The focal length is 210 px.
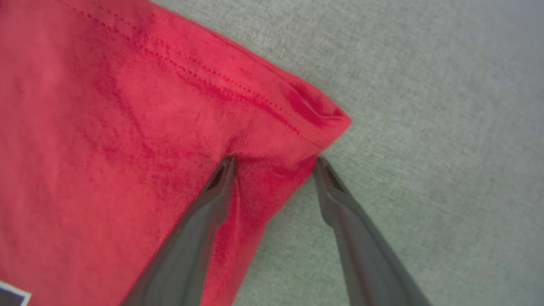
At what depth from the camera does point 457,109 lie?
10.0 cm

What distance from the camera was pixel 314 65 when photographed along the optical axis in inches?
3.87

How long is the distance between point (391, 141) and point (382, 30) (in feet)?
0.173

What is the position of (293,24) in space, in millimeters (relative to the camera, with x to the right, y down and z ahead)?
(10, -59, 95)

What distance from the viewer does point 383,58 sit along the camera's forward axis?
97mm

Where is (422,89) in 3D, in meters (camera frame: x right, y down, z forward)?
(0.073, -0.030, 0.098)

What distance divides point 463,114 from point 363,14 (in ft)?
0.233

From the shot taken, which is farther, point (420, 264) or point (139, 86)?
point (420, 264)

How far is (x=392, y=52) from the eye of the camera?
96mm

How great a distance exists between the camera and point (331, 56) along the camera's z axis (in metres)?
0.097

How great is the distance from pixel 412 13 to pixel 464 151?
7.5cm

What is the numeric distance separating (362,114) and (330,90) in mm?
20

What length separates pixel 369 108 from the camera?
0.101 meters

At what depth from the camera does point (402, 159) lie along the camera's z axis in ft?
0.338

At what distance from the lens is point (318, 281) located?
113 mm

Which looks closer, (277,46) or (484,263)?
(277,46)

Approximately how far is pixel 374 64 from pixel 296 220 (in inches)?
3.38

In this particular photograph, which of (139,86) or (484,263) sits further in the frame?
(484,263)

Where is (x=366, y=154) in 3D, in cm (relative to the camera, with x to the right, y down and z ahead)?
(4.8, 0.2, 10.4)

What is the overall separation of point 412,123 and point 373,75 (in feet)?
0.103

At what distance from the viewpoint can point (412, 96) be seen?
0.324 ft
